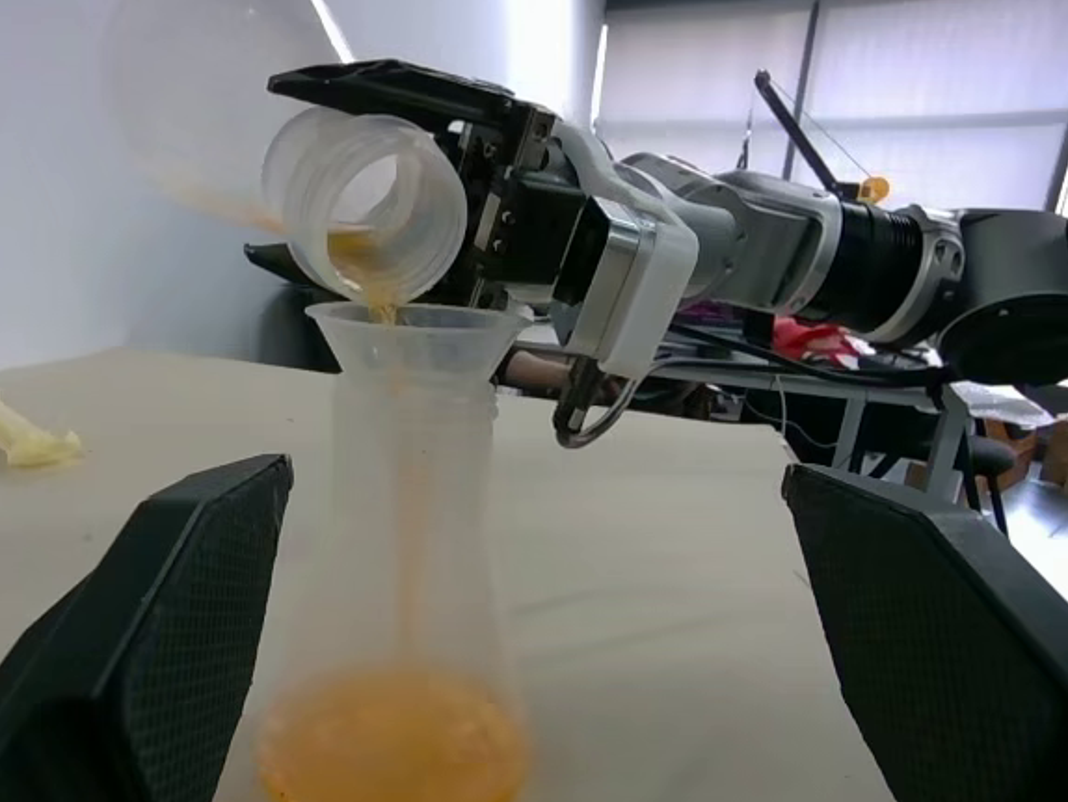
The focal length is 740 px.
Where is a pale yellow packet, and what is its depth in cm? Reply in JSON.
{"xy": [30, 445], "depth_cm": 47.6}
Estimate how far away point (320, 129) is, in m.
0.194
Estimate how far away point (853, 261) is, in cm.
31.2
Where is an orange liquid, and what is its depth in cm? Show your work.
Location: (423, 788)
Opposite edges: (259, 760), (527, 760)
Span in the image = 527 - 259 = 268 px
Real span ~ 8.1 cm
Depth = focal length * real span / span in the image = 740 * 8.1 / 268 = 22.4 cm
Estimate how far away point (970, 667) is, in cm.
6.4
